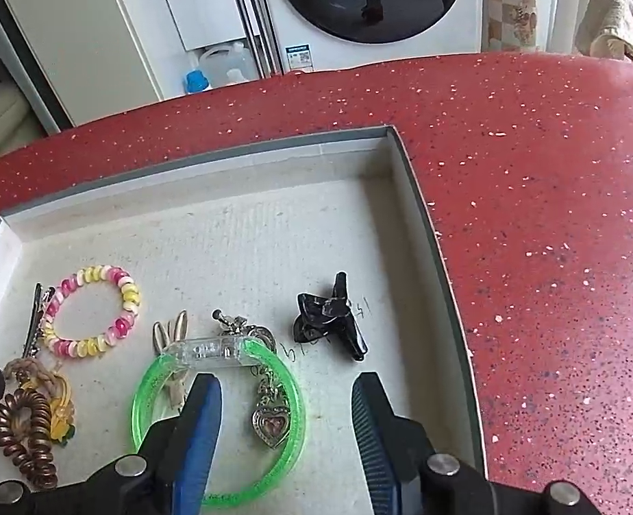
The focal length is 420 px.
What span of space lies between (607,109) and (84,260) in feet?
1.390

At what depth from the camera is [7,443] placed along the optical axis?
0.158m

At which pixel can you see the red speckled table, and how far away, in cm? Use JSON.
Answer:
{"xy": [604, 293], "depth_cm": 18.6}

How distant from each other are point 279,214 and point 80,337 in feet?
0.451

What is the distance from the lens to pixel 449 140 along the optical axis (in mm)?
273

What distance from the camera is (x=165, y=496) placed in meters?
0.068

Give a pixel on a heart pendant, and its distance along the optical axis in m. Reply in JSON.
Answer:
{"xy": [270, 423], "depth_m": 0.168}

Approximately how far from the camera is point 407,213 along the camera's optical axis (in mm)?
219

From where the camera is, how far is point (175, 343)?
18.2 cm

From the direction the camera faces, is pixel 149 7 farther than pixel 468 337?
Yes

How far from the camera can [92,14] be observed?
27.36 inches

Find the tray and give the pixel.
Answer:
[440,252]

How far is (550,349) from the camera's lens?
175 mm

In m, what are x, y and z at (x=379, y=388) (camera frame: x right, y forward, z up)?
(0.017, 0.107, -0.035)

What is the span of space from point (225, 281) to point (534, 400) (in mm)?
165

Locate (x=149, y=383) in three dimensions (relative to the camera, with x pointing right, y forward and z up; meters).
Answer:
(-0.076, 0.175, -0.057)

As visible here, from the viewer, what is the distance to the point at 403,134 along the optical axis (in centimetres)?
28.4

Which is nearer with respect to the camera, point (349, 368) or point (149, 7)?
point (349, 368)

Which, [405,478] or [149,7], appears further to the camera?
[149,7]

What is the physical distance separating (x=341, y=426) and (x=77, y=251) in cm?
21.2

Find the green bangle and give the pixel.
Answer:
[149, 396]
